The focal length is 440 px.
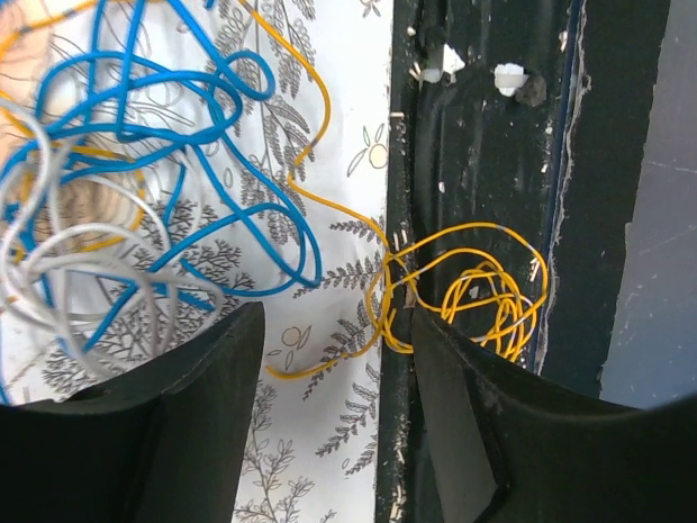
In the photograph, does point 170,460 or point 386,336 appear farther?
point 386,336

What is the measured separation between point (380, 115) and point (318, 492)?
156 mm

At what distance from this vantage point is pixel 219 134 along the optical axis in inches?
5.23

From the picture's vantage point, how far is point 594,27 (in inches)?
7.26

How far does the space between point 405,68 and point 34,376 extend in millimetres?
162

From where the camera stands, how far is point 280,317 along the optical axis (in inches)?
6.29

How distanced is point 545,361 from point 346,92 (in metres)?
0.17

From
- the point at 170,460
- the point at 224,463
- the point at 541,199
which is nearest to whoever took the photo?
the point at 170,460

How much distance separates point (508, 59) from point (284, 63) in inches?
3.68

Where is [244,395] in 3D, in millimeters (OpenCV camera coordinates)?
(-28, 36, 120)

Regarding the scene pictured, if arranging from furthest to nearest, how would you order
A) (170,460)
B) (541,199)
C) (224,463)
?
(541,199) → (224,463) → (170,460)

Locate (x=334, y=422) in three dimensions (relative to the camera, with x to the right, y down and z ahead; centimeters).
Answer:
(-0.6, 6.6, 18.1)

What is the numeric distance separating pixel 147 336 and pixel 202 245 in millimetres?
35

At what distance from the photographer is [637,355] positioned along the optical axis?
0.26 m

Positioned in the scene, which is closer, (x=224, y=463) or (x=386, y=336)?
(x=224, y=463)

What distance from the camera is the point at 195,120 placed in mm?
131

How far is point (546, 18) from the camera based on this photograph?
6.95 inches

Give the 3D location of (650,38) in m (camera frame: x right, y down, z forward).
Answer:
(0.136, -0.100, 0.199)

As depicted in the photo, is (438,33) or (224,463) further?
(438,33)

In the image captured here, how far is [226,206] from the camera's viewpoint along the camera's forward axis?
142mm

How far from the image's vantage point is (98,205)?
0.13m

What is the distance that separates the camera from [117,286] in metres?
0.13

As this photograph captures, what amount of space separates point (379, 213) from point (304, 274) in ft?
0.12
